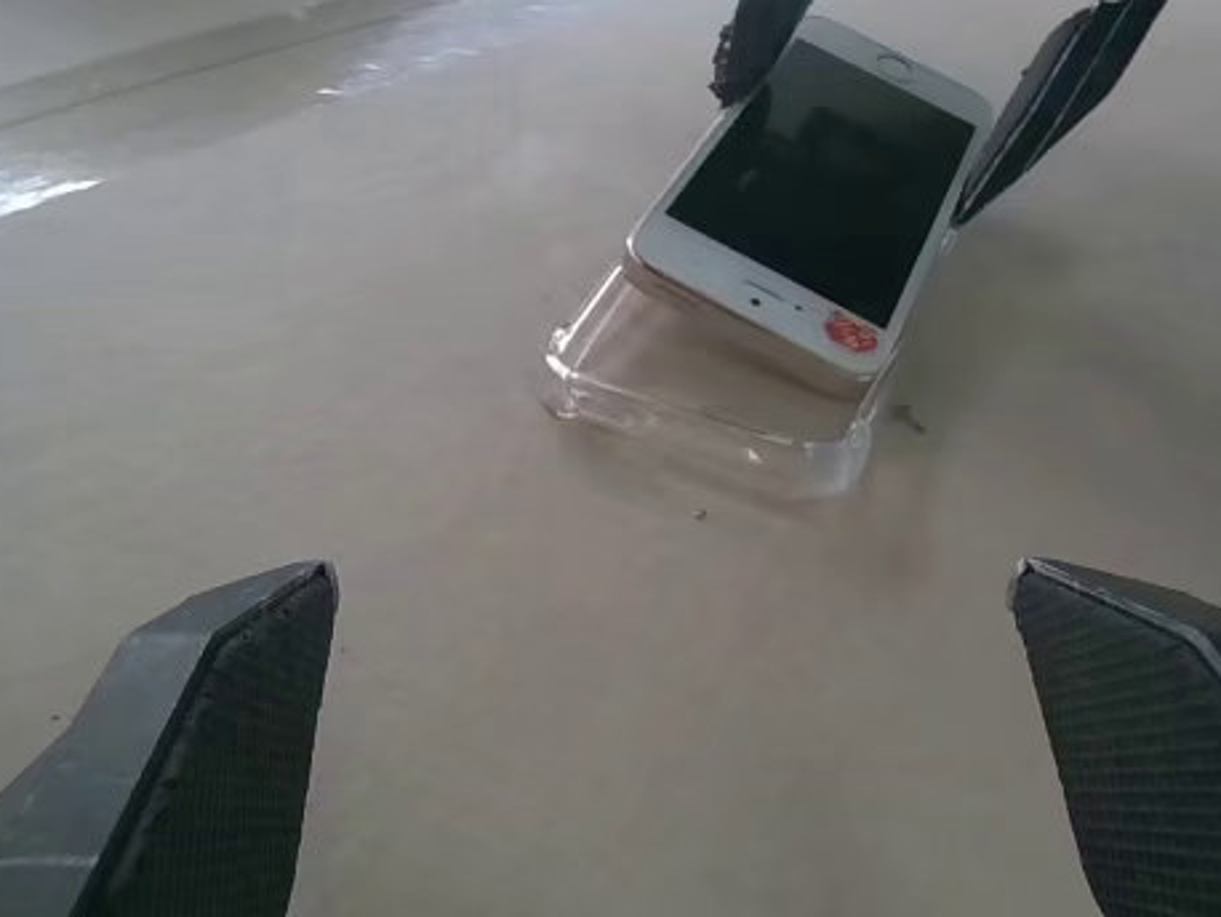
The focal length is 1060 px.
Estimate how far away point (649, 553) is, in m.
0.179
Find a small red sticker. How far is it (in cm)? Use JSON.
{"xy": [854, 334], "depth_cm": 20.5}
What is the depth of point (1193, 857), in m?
0.072
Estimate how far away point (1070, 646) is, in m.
0.092
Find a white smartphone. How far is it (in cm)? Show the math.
Position in the image: (806, 214)
Edges: (706, 137), (938, 244)
Apparent span = sqrt((938 - 706)**2 + (244 - 137)**2) = 255 px
True span ~ 5.6 cm
Depth = focal length * true span / apparent span = 1060 * 5.6 / 255 = 23.3 cm
